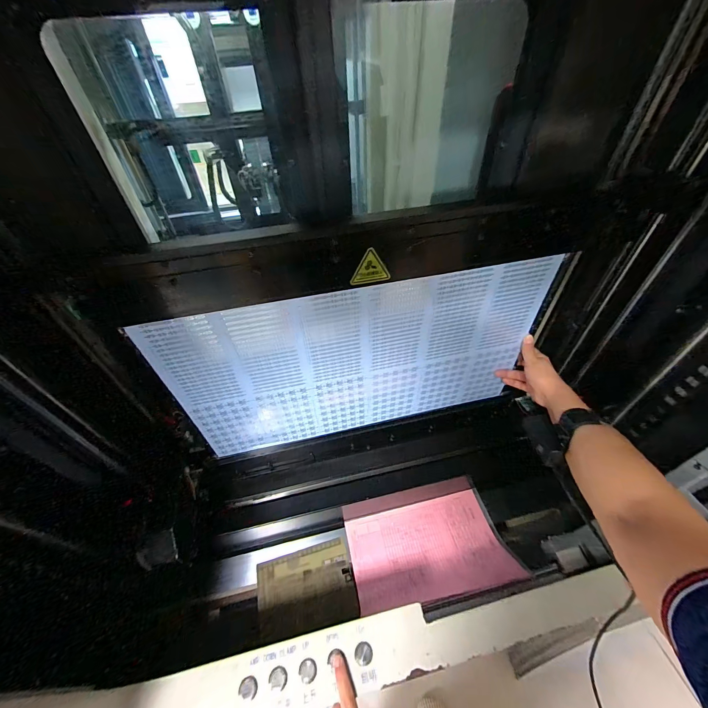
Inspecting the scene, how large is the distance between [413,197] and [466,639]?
37.01 inches

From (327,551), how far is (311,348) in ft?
1.460

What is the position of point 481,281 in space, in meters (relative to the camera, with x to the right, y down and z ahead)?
(0.193, -0.110, 0.471)

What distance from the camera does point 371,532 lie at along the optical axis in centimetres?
66.2

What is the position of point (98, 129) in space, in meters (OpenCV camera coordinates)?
(-0.737, -0.646, 0.896)

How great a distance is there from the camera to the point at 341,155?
0.552m

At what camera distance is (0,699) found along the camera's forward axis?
0.335 meters

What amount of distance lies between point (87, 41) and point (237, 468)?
59.91 inches

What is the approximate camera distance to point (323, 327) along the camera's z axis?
46.5 cm

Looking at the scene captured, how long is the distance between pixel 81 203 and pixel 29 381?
28.0 cm

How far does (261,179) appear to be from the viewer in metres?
1.320

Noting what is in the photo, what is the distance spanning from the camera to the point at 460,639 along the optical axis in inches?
17.39

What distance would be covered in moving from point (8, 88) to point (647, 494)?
0.865 m

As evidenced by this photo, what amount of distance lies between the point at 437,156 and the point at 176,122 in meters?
1.054

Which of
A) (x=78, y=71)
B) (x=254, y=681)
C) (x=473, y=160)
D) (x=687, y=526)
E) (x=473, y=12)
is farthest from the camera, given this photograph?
(x=78, y=71)

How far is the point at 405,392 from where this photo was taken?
61.3 cm

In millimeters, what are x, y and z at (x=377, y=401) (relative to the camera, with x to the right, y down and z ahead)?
(46, 94, 611)

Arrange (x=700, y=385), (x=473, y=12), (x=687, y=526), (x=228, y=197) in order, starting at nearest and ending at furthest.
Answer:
(x=687, y=526)
(x=700, y=385)
(x=473, y=12)
(x=228, y=197)

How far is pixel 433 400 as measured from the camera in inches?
25.69

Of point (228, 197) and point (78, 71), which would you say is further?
point (228, 197)

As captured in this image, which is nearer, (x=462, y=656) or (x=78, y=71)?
(x=462, y=656)

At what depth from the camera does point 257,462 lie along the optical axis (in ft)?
2.173

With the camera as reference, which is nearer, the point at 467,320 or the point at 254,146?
the point at 467,320
